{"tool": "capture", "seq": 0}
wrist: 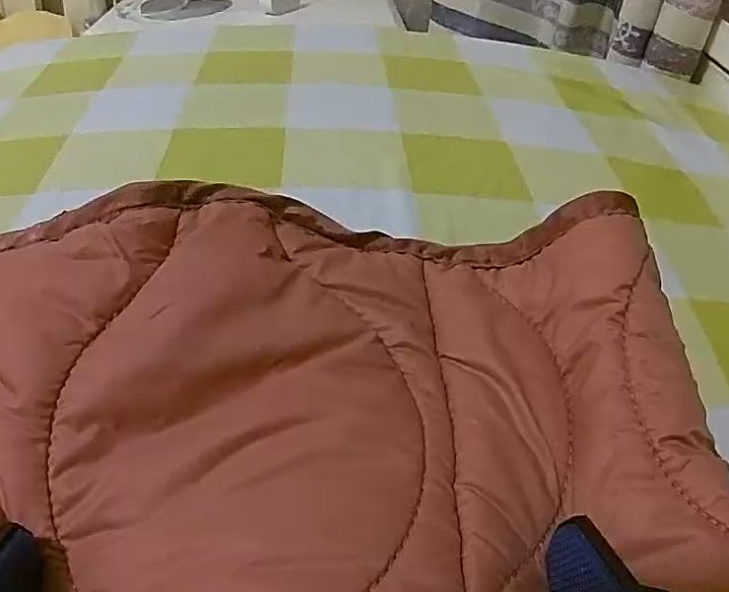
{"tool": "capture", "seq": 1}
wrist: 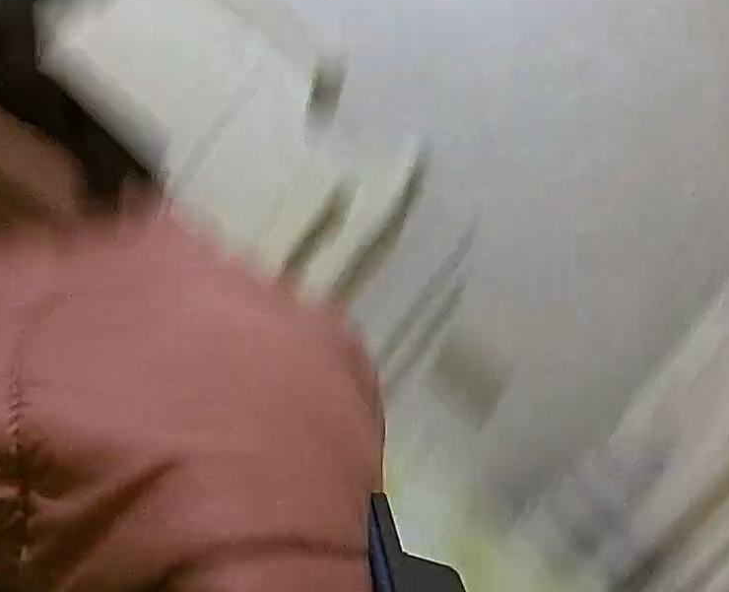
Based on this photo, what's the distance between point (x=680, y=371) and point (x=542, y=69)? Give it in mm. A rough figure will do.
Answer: 758
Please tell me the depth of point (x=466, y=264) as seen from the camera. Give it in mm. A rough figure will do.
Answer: 1361
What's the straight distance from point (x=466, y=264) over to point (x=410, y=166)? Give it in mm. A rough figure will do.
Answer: 250
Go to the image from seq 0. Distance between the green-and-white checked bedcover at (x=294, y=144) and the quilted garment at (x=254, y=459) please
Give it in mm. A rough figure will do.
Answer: 216
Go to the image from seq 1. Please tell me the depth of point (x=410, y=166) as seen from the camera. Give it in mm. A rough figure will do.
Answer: 1351
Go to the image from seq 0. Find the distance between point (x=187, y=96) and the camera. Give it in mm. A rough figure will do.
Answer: 339
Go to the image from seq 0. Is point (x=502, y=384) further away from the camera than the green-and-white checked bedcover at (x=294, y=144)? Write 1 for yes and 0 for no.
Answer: 0
